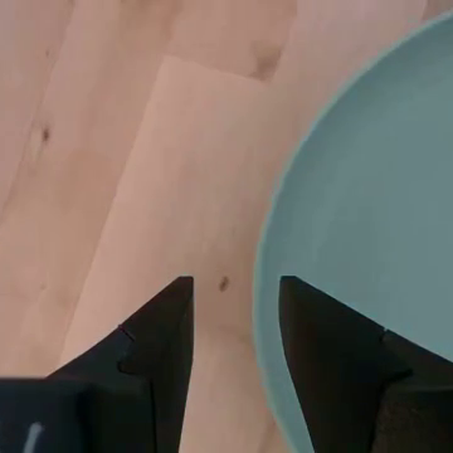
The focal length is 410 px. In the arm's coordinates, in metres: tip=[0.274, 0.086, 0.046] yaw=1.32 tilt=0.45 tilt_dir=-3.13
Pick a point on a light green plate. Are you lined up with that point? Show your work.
Light green plate: pixel (432, 222)
Where the gripper would land: (243, 288)
Gap right in the picture ≈ 0.072 m
Gap up in the picture ≈ 0.026 m
Picture right, in the arm's axes = (cos(yaw), sin(yaw)) = (cos(1.32), sin(1.32)) = (0.248, 0.969)
Picture up, in the arm's axes = (-sin(yaw), cos(yaw)) = (-0.969, 0.248)
Move = gap right × picture right + gap up × picture up = 0.072 × (0.248, 0.969) + 0.026 × (-0.969, 0.248) = (-0.007, 0.076) m
Target = tip + move = (0.274, 0.086) + (-0.007, 0.076) = (0.267, 0.162) m
Length of the move = √((-0.007)² + 0.076²) = 0.076 m
Lined up (within 0.02 m)? 0.076 ≥ 0.02, so no
